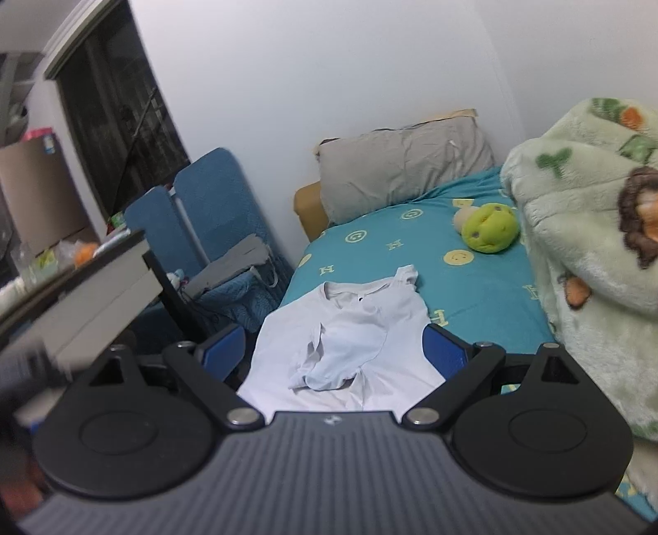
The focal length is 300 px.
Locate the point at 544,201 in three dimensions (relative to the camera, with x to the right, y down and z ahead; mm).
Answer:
(233, -69, 268)

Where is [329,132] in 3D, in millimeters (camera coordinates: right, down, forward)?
(2, -592, 1262)

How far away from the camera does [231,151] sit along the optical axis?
53.62 inches

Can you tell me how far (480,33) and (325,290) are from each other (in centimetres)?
131.9

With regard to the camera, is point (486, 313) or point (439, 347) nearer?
point (439, 347)

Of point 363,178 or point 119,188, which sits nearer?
point 363,178

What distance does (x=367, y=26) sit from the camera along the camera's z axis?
1030 millimetres

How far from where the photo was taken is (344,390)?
43.9 cm

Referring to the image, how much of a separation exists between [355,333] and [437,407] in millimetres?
472

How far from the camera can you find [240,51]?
3.727ft

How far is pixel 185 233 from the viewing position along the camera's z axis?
1.525 meters

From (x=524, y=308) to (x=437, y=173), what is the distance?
0.724 metres

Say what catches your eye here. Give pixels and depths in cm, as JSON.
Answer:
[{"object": "bed stand blue chairs", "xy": [205, 213], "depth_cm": 145.0}, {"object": "teal bed sheet", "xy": [474, 288], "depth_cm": 54.2}, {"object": "cluttered desk", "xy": [102, 280], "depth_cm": 63.6}, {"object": "grey pillow", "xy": [404, 168], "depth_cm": 107.0}, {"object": "thick green printed blanket", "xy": [590, 255], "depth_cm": 20.4}, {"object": "white T-shirt", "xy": [350, 333], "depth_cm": 53.0}]

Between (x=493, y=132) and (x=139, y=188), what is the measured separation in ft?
6.627

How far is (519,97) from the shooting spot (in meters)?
1.013

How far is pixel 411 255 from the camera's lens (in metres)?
0.764

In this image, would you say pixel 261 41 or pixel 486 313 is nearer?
pixel 486 313

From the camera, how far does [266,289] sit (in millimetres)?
1192
